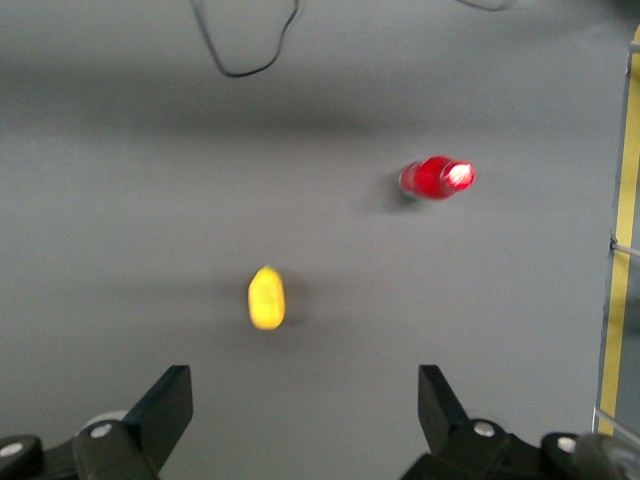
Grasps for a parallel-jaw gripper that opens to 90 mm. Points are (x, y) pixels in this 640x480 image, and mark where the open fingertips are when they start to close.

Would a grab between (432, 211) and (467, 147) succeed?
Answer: Yes

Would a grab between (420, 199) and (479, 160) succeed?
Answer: Yes

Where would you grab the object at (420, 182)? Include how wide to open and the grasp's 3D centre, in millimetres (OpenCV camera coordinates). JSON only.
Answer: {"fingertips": [[441, 154], [445, 205]], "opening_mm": 53, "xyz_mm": [124, -63, 402]}

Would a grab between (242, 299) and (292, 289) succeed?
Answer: Yes

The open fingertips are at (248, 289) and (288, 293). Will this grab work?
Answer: Yes

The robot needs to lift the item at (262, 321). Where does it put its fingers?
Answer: [[245, 297], [291, 294]]

